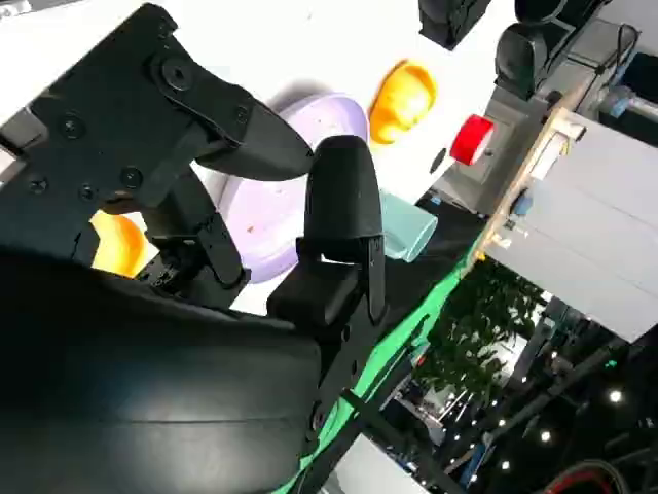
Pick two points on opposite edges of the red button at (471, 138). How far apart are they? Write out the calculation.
Physical span ~ 9.6 cm
Edges: (460, 162), (483, 116)
Apparent span = sqrt((483 - 460)**2 + (162 - 116)**2) = 51 px
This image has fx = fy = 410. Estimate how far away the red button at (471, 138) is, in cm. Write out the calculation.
Depth = focal length * physical span / apparent span = 410 * 9.6 / 51 = 77.2 cm
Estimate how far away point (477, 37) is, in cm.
56.7
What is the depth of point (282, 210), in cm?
38.7
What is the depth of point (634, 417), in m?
3.709
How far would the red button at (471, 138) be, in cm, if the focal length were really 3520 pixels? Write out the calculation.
Depth = focal length * physical span / apparent span = 3520 * 9.6 / 51 = 662.6 cm
